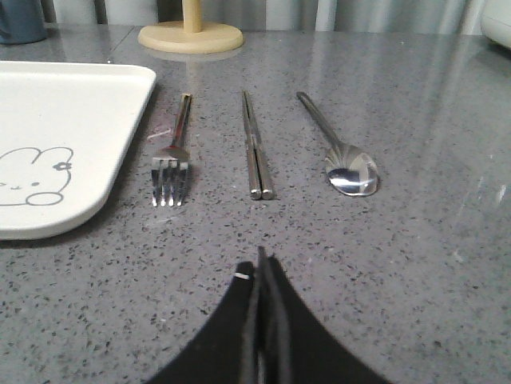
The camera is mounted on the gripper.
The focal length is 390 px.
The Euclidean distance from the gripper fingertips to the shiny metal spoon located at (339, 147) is 19 centimeters.
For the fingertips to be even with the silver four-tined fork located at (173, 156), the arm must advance 15 centimeters.
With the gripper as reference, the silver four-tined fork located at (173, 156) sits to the left.
